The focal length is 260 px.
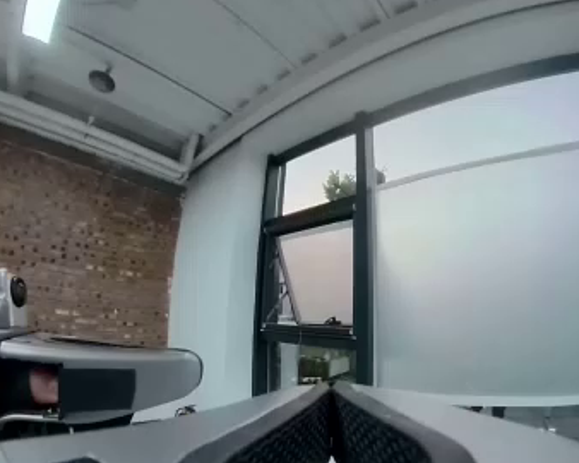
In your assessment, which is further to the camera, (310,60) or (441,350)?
(310,60)

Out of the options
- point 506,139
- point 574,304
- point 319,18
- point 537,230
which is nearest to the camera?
point 574,304

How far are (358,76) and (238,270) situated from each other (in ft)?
5.203

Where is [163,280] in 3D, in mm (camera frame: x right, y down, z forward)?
(-1306, 481, 2592)

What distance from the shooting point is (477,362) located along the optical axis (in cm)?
94.3

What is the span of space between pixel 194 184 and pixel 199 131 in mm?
605

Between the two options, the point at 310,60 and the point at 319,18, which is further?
the point at 310,60

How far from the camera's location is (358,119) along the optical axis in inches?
70.03

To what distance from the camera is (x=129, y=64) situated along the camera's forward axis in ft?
5.807

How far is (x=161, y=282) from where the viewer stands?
257.8cm

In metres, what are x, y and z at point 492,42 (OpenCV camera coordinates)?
(1.099, -1.131, 1.046)

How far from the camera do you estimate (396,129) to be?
5.285 feet

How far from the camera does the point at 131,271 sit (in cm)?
238.3

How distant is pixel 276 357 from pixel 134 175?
2280 mm

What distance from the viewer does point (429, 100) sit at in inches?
58.37

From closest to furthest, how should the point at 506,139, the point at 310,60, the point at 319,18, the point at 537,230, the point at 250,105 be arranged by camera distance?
the point at 537,230, the point at 506,139, the point at 319,18, the point at 310,60, the point at 250,105

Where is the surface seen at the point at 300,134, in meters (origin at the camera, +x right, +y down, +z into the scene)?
(0.079, -0.817, 2.150)

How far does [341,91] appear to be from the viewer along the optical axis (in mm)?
1665

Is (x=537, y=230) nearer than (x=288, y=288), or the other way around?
(x=537, y=230)

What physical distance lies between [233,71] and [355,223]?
4.882 feet

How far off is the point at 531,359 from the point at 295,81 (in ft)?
7.234

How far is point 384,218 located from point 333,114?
0.934 metres

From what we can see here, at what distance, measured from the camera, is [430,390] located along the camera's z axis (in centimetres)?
105.0
